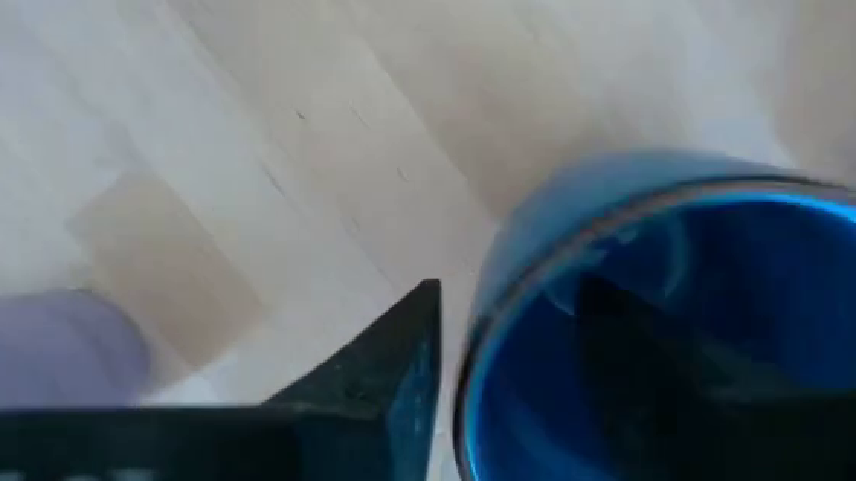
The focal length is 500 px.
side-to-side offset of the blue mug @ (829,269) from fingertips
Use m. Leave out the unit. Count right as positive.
0.073
